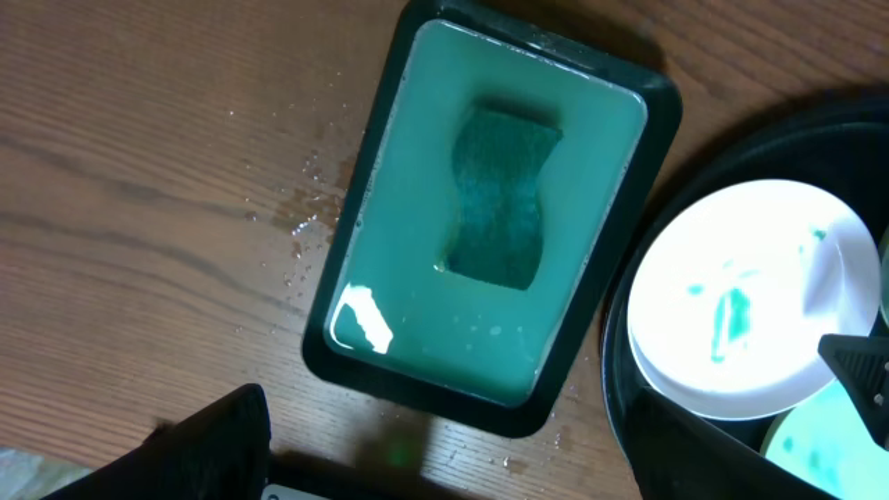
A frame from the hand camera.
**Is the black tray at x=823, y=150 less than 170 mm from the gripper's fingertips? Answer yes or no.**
No.

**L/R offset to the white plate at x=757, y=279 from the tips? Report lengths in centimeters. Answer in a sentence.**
Centering the tool tip on the white plate at x=757, y=279 calls for a sideways translation of 23.6 cm to the right.

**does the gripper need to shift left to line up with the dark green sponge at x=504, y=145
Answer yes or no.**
No.

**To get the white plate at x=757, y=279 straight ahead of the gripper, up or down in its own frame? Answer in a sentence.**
To aim directly at the white plate at x=757, y=279, the end effector must shift, in its own frame, down.

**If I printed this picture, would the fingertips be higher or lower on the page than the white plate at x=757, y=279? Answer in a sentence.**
The fingertips are lower in the picture.

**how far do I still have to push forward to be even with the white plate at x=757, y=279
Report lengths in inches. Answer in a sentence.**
The approach depth from the fingertips to the white plate at x=757, y=279 is about 8.9 in.

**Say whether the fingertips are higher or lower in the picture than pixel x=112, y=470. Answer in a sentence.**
In the picture, the fingertips appear higher than pixel x=112, y=470.

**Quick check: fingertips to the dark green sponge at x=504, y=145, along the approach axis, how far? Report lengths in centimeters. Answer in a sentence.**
In the gripper's forward direction, the gap from the tips to the dark green sponge at x=504, y=145 measures 23.0 cm.

